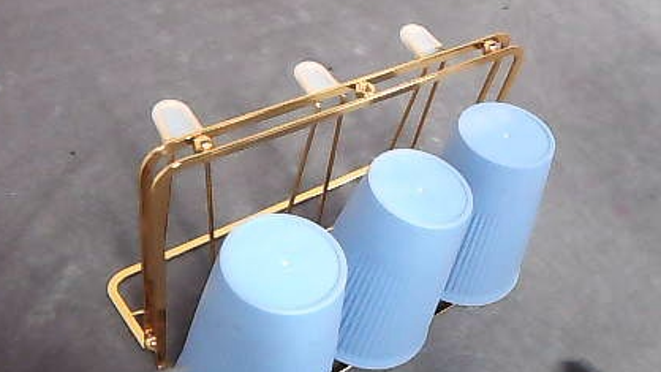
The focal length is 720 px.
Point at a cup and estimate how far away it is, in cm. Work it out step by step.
Position in the image: (261, 339)
Edge pixels: (192, 323), (334, 348)
Apparent span = sqrt((334 - 192)^2 + (348 - 323)^2) = 144 px
True span: about 6.7 cm
Depth = focal length * true span / apparent span = 720 * 6.7 / 144 = 33.5 cm
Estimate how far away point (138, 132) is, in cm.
53.7
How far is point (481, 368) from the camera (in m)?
0.481
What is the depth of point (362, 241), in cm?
36.2
